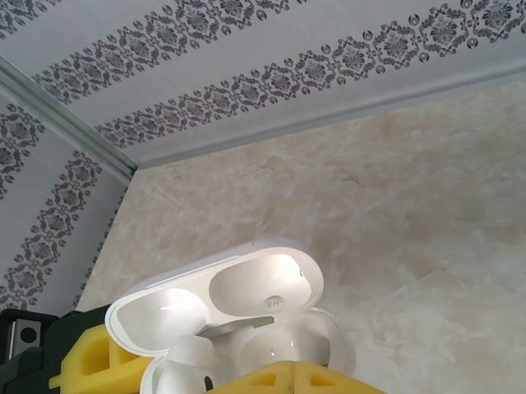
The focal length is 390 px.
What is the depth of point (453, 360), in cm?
36.2
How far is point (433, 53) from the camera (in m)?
0.507
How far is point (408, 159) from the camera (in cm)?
49.9
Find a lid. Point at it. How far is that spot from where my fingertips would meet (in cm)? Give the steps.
Where the fingertips would meet: at (294, 381), depth ~ 9.3 cm
Lid: at (260, 279), depth ~ 9.7 cm
Forward = object depth - fingertip depth = 9.7 - 9.3 = 0.4 cm
Right of the fingertips ~ -0.9 cm
Down from the fingertips ~ -2.4 cm
Distance = sqrt(forward**2 + right**2 + down**2) = sqrt(0.4**2 + (-0.9)**2 + (-2.4)**2) = 2.6 cm
